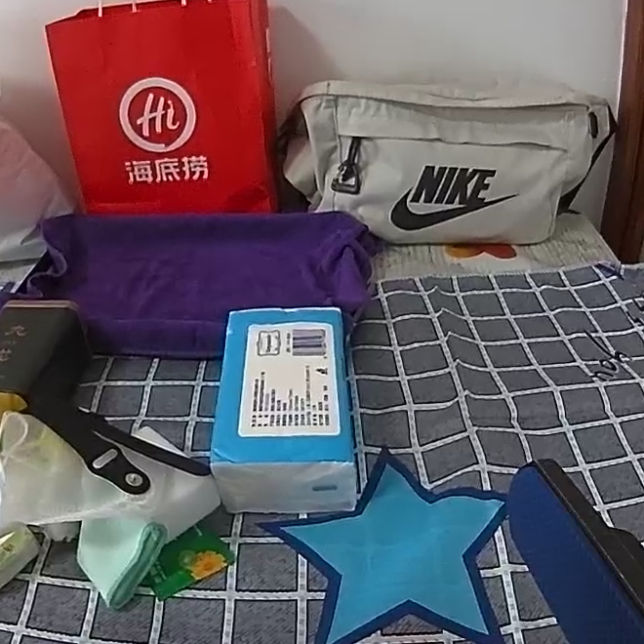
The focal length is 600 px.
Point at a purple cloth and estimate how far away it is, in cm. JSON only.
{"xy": [152, 286], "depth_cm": 62.1}
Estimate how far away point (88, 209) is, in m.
0.709
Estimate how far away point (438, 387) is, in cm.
46.3
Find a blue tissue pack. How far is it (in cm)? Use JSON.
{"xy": [282, 444], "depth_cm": 36.0}
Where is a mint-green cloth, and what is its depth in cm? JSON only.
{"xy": [120, 550], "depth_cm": 32.8}
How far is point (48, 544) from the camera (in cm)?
36.3
